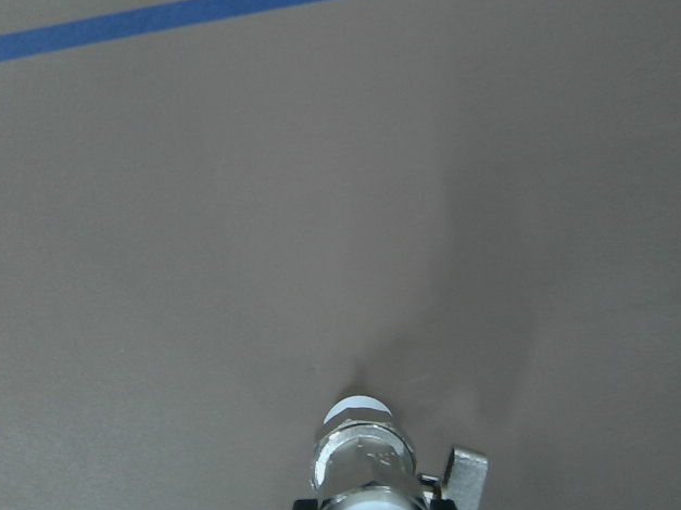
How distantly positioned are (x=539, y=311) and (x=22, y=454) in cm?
25.4

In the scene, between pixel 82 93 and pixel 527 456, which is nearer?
pixel 82 93

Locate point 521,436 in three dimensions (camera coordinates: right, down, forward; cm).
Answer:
(8.8, 8.8, 24.4)

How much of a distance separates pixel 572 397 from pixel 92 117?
25.4 centimetres

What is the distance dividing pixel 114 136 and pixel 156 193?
0.098 ft

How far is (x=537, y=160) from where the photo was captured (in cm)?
22.4

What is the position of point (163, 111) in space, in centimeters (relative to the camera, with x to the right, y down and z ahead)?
(-7.6, -6.2, 21.7)

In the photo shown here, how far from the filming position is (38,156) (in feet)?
0.715

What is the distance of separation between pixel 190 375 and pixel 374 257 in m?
0.102

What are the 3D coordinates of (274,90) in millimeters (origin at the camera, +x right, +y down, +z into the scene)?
(-28, -71, 217)

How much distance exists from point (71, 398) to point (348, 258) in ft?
0.477

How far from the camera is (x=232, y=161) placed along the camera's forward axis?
22.1 centimetres

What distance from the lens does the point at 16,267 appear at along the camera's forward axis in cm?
22.5

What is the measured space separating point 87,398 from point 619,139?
0.270 metres

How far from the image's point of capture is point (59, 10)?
20.9 cm

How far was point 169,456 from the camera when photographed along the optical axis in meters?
0.241

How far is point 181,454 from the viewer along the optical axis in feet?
0.790

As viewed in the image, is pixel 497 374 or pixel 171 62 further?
pixel 497 374

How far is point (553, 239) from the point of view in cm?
23.0

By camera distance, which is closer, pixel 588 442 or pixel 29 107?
pixel 29 107

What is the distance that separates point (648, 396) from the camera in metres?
0.243
